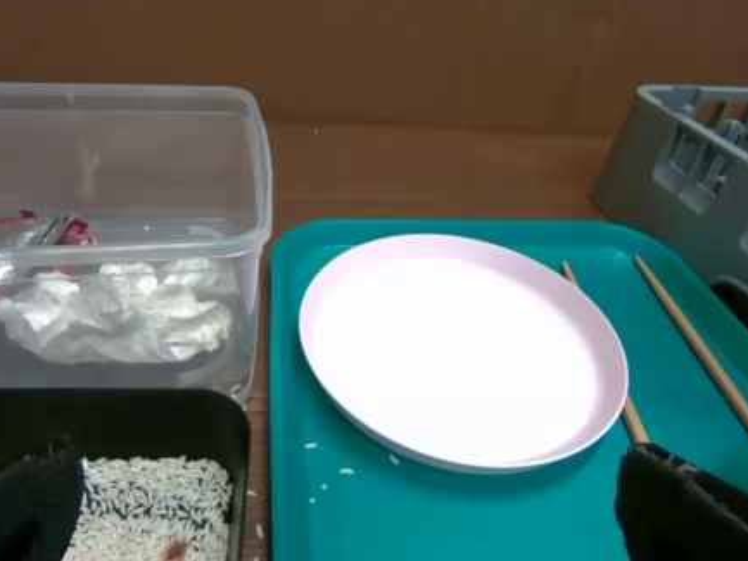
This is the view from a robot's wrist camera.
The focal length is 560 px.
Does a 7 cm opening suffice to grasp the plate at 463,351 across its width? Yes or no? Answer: no
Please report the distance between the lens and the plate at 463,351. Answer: 33.3 cm
